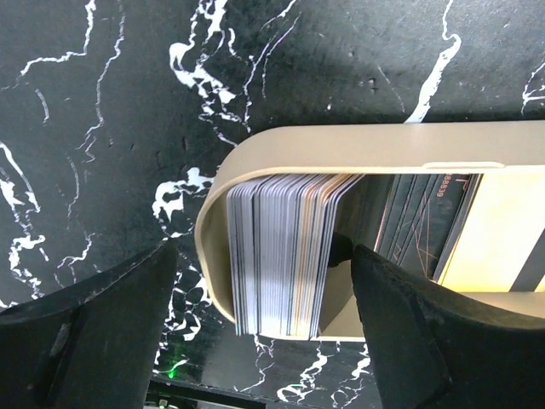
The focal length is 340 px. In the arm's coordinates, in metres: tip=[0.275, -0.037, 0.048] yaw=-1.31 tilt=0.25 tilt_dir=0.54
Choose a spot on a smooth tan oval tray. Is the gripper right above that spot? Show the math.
Smooth tan oval tray: at (478, 146)
Where the gripper would land: (262, 249)
Offset right in the picture ≈ 0.074 m
Offset up in the picture ≈ 0.054 m
Picture right, in the arm's axes = (cos(yaw), sin(yaw)) = (cos(-1.31), sin(-1.31)) = (0.258, -0.966)
Picture up, in the arm's axes = (-sin(yaw), cos(yaw)) = (0.966, 0.258)
Move = offset right × picture right + offset up × picture up = 0.074 × (0.258, -0.966) + 0.054 × (0.966, 0.258) = (0.071, -0.058) m
Goal = tip + move = (0.275, -0.037) + (0.071, -0.058) = (0.346, -0.095) m
Distance to move = √(0.071² + (-0.058)²) = 0.092 m
Lined up (within 0.02 m)? 0.092 ≥ 0.02, so no
